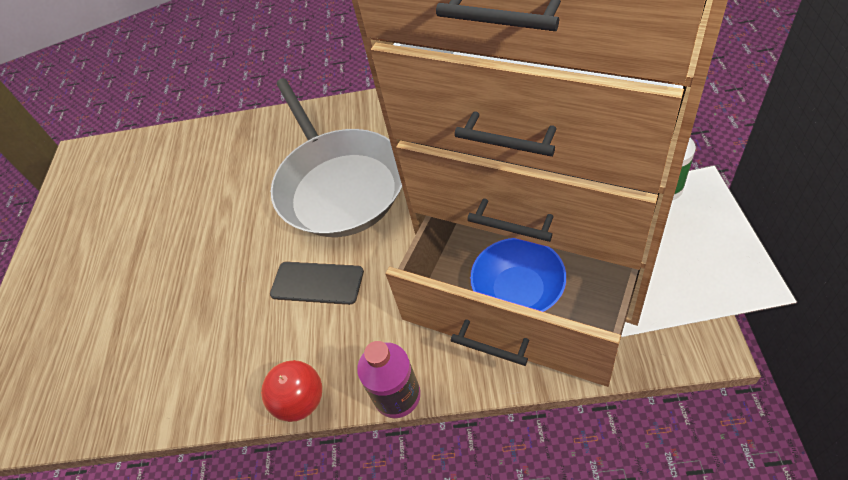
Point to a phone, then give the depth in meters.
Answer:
(317, 283), 0.974 meters

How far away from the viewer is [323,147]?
113.3 centimetres

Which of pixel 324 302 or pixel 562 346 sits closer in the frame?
pixel 562 346

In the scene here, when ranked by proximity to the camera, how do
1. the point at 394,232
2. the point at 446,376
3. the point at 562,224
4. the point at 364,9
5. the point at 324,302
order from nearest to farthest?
1. the point at 364,9
2. the point at 562,224
3. the point at 446,376
4. the point at 324,302
5. the point at 394,232

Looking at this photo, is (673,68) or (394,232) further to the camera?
(394,232)

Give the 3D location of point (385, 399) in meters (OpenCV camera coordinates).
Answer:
(-0.049, 0.204, 0.777)

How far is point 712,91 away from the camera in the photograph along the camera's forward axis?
213.5 centimetres

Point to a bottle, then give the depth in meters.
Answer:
(389, 379), 0.752 meters

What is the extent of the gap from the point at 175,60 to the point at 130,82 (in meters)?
0.22

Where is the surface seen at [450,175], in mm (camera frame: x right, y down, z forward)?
(32, -78, 739)

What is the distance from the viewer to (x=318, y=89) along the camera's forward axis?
2473 millimetres

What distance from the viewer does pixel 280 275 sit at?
3.264 feet

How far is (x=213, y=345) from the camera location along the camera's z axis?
945mm

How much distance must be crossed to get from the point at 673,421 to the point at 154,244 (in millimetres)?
1250

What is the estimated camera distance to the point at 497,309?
754 millimetres

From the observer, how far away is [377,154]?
44.07 inches

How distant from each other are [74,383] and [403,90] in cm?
70.7

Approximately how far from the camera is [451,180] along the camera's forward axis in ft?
2.45

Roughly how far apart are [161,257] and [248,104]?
155.3 cm
